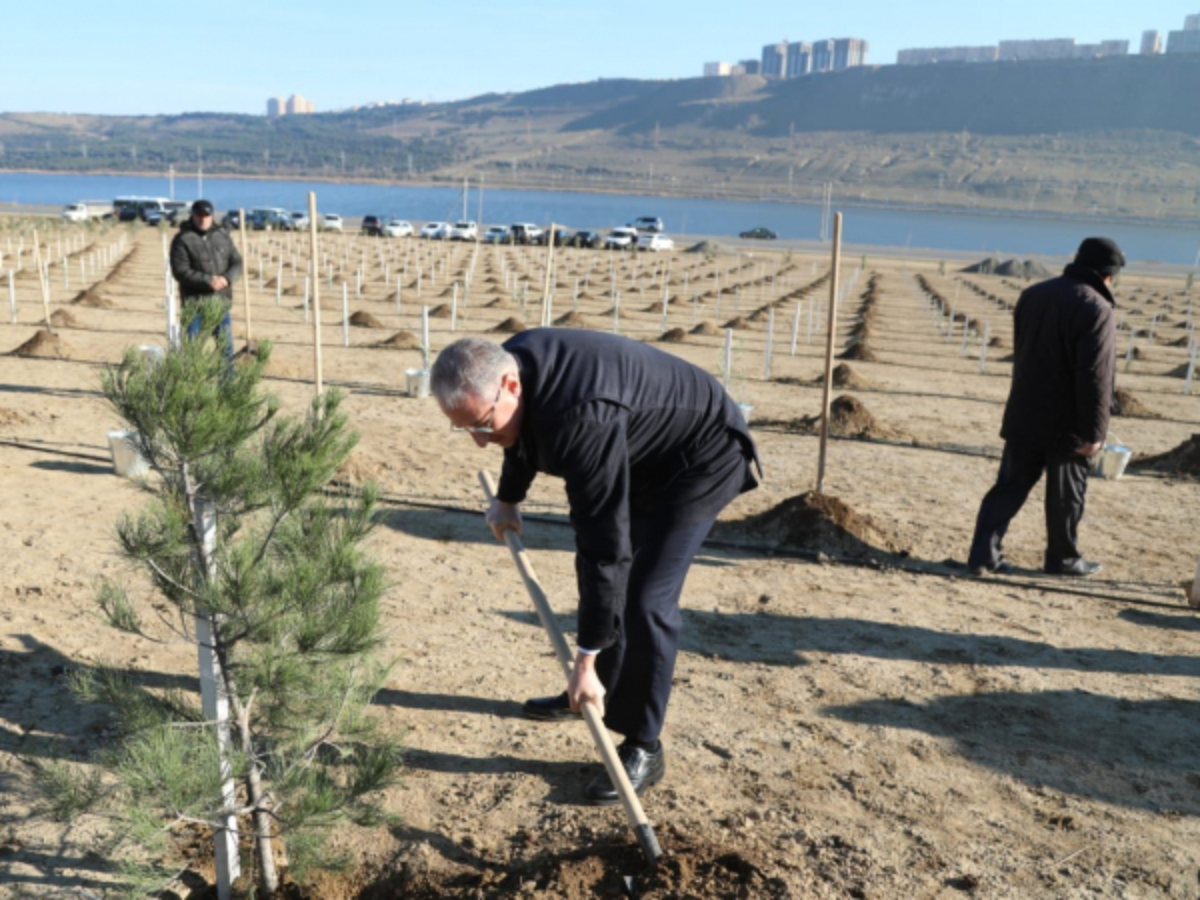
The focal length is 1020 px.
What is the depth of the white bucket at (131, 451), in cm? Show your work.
Opposite edges: (112, 429), (138, 479)
True size ≈ 31.5 cm
Size in the image = √((138 - 112)² + (479 - 429)²) = 56 px
Depth = focal length · true size / size in the image = 1020 · 31.5 / 56 = 573.8 cm
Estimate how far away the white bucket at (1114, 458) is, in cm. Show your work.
Opposite edges: (1119, 439), (1102, 478)
True size ≈ 29.6 cm
Size in the image = √((1119 - 1102)² + (478 - 439)²) = 43 px
Depth = focal length · true size / size in the image = 1020 · 29.6 / 43 = 702.1 cm
